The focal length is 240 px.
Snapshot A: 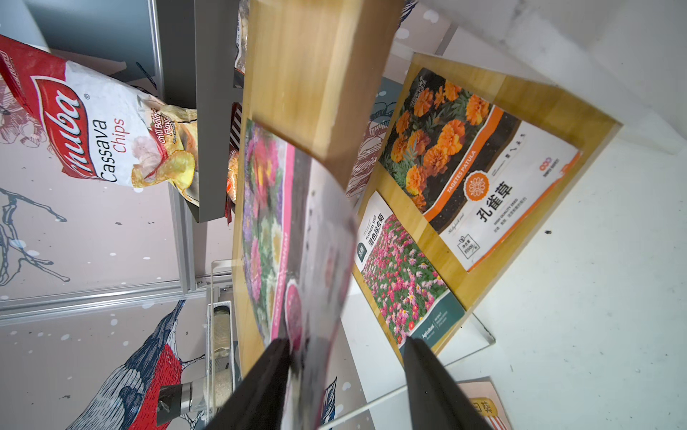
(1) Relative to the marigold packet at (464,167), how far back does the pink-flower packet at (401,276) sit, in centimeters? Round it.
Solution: Seen from the camera, the pink-flower packet at (401,276) lies further off than the marigold packet at (464,167) by about 6 centimeters.
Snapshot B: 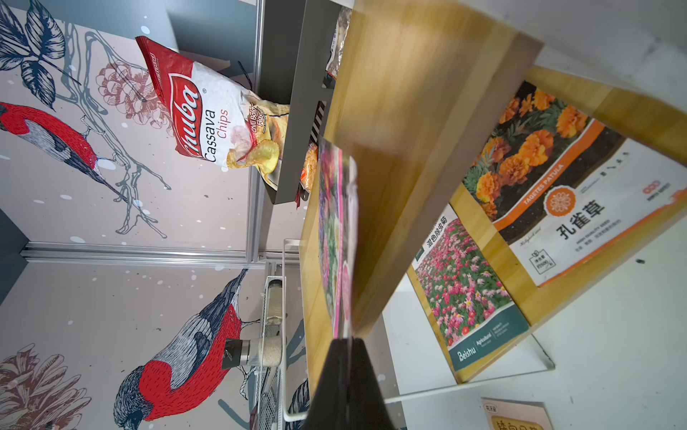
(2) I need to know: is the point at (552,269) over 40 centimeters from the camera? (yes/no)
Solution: No.
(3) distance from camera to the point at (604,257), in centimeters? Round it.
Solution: Judging by eye, the point at (604,257) is 17 centimeters from the camera.
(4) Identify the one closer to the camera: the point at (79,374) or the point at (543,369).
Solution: Of the two, the point at (79,374) and the point at (543,369), the one nearest the camera is the point at (543,369).
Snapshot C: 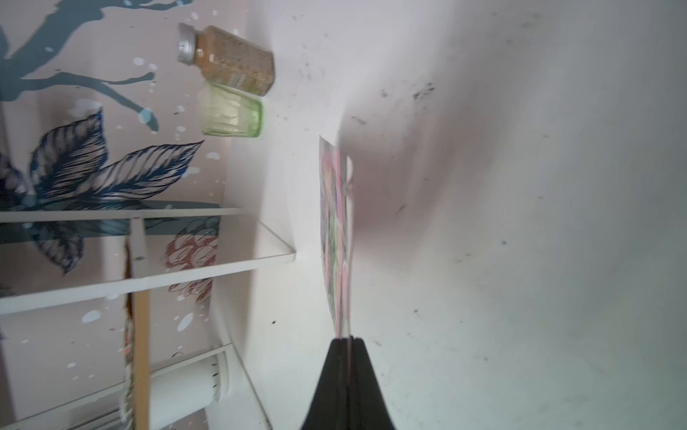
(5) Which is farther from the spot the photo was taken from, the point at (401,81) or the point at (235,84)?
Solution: Between the point at (401,81) and the point at (235,84), the greater distance from the camera belongs to the point at (235,84).
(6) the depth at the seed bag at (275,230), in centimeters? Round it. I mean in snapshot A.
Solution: Measured from the camera, the seed bag at (275,230) is 12 centimeters away.
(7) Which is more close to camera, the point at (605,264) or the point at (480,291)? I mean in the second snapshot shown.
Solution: Looking at the point at (605,264) and the point at (480,291), what sits nearer the lens is the point at (605,264).
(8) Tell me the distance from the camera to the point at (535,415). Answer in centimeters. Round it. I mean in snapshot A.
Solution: Judging by eye, the point at (535,415) is 30 centimeters from the camera.
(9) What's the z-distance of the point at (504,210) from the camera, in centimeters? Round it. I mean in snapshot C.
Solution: From where the picture was taken, the point at (504,210) is about 14 centimeters away.
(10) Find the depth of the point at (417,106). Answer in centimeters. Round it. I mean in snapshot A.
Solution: The z-distance from the camera to the point at (417,106) is 26 centimeters.
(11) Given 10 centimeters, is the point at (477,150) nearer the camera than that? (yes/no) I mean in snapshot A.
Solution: No.
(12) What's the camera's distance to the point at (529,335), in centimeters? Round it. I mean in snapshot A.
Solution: The point at (529,335) appears at a camera distance of 31 centimeters.
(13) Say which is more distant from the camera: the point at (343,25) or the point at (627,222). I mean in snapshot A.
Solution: Out of the point at (343,25) and the point at (627,222), the one further from the camera is the point at (627,222).
